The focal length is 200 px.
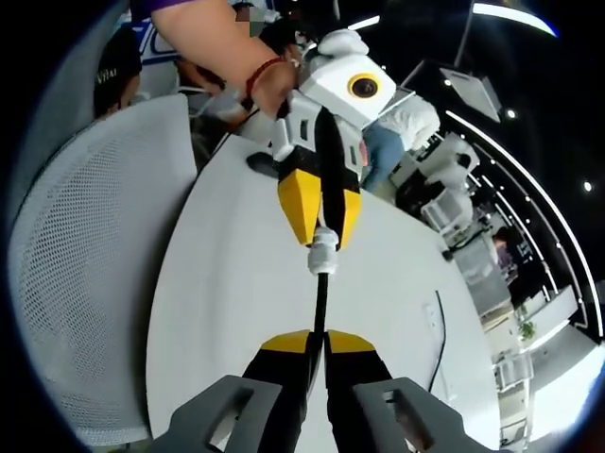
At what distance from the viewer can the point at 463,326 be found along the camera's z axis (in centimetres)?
53.6

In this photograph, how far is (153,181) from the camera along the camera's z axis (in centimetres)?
21.3

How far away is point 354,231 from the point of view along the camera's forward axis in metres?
0.49

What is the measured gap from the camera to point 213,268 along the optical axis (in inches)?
9.69

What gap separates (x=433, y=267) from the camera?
659mm

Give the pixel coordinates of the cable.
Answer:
[319, 297]

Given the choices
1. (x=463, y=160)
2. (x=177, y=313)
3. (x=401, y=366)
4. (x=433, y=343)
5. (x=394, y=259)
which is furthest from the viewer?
(x=463, y=160)

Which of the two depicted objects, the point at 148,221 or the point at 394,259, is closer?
the point at 148,221

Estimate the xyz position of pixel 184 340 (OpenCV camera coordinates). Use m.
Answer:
(-0.141, 0.118, 0.168)

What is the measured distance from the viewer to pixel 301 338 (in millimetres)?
92

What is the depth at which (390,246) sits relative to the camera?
1.819 ft

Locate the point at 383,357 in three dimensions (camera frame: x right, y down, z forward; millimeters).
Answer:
(128, 218, 292)

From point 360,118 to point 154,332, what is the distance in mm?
316

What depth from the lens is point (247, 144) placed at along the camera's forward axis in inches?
19.37

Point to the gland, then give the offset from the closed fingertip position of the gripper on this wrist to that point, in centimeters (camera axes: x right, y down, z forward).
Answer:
[321, 250], offset (0.3, -5.2, 0.3)

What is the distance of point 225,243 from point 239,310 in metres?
0.10

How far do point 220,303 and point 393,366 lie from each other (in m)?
0.31

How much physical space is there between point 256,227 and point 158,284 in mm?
189

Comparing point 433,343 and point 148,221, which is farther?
point 433,343
